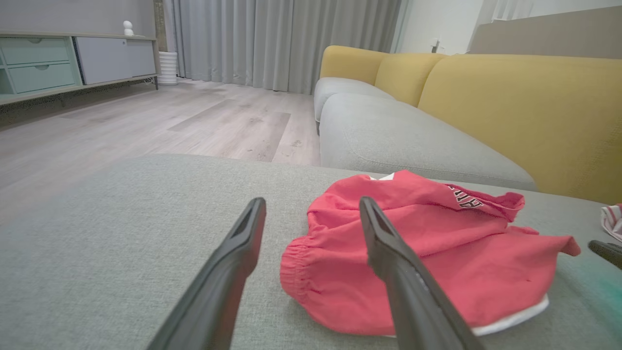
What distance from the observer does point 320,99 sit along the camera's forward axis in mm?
1831

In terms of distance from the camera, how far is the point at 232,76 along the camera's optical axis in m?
3.384

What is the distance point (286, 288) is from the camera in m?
0.169

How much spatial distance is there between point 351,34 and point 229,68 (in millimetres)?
1741

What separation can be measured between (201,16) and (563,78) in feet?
12.258

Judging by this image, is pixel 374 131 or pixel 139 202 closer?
pixel 139 202

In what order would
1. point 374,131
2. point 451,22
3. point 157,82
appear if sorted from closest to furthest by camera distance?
point 374,131, point 451,22, point 157,82

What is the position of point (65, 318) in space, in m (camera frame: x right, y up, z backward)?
(-0.166, -0.090, -0.150)

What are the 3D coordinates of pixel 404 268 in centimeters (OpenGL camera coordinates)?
(2.8, -2.5, -7.0)

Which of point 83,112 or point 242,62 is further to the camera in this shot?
point 242,62

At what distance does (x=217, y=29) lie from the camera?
310.3 centimetres

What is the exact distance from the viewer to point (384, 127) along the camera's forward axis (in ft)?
2.527

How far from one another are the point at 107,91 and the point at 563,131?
3119 mm

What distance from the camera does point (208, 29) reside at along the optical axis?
310.6 cm

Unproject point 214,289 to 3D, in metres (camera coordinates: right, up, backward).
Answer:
(-0.026, -0.028, -0.063)

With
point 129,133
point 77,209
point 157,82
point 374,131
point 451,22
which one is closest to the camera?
point 77,209

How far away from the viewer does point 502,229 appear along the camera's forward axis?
0.234 metres

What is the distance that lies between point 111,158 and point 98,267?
1.195m

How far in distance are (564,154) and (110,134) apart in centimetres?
197.3

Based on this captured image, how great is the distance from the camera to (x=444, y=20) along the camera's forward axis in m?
1.893

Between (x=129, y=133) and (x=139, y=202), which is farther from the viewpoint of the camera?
(x=129, y=133)

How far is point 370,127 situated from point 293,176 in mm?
492

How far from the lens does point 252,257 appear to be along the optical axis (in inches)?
3.22
